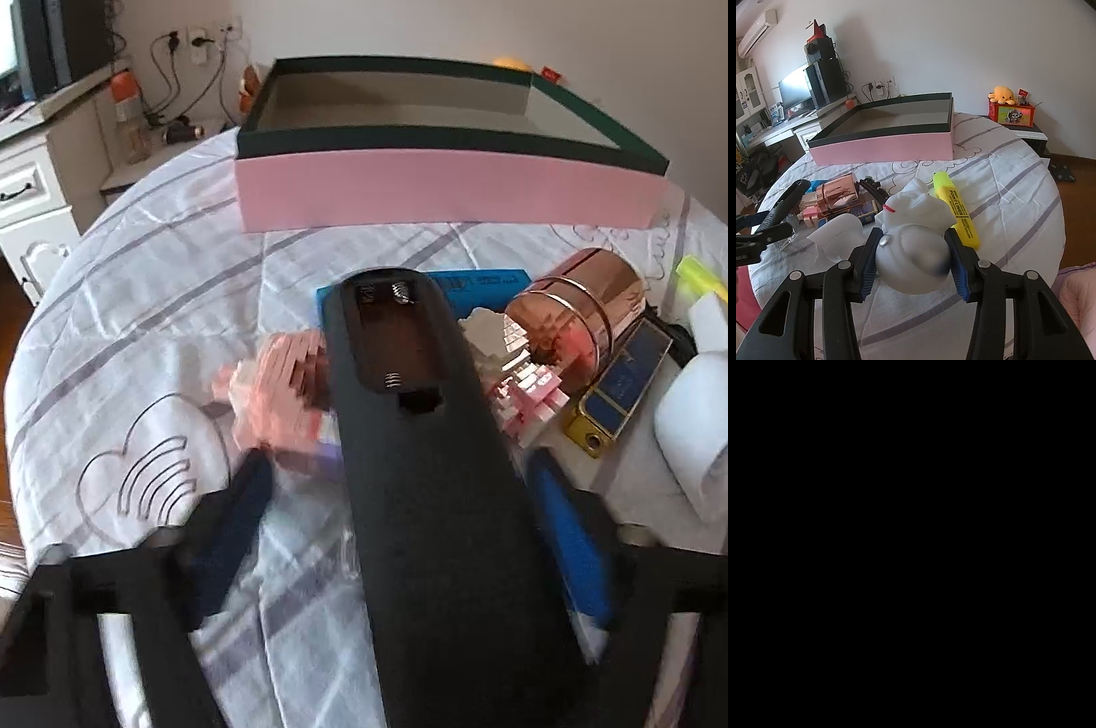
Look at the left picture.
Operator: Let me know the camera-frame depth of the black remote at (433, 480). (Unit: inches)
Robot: About 3.6 in.
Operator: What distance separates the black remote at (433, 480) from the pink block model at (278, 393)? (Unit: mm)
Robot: About 57 mm.
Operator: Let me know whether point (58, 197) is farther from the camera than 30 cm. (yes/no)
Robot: Yes.
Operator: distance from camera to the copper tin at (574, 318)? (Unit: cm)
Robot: About 12.7 cm.
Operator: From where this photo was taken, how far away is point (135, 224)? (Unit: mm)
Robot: About 220 mm.
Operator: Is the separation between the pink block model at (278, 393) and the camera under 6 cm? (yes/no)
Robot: No.
